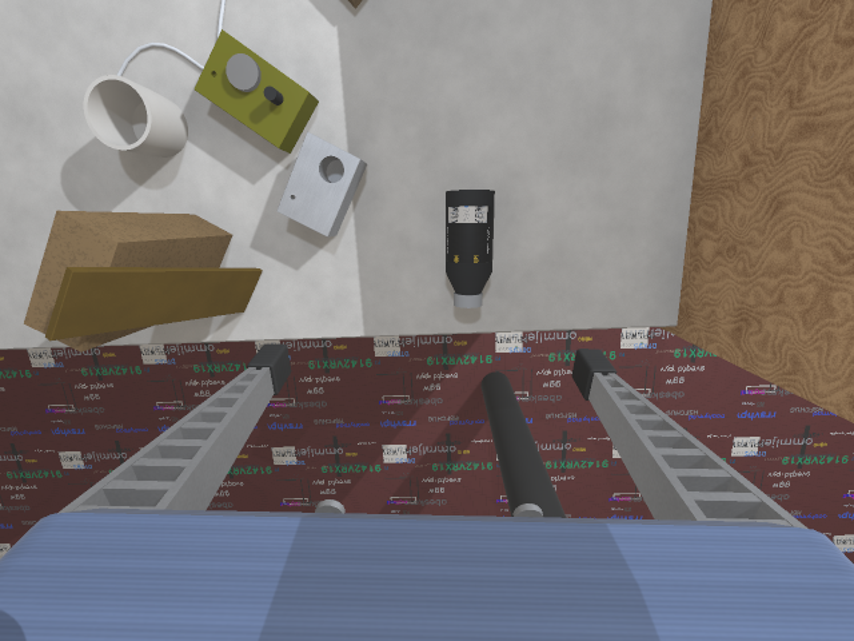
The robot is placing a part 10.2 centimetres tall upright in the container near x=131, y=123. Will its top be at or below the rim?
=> No
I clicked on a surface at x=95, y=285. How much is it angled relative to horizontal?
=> About 76 degrees
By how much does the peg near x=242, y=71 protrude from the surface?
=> About 0.6 centimetres
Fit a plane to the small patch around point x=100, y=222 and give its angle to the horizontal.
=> About 90 degrees
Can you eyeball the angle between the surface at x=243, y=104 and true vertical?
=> About 90 degrees
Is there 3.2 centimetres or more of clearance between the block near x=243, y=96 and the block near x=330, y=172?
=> No
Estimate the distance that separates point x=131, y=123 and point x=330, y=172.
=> About 20.8 centimetres
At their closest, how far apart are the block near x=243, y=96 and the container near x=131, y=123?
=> About 3.3 centimetres
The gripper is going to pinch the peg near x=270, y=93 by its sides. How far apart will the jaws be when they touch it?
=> About 1.2 centimetres
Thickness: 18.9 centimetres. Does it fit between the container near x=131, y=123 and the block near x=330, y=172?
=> No
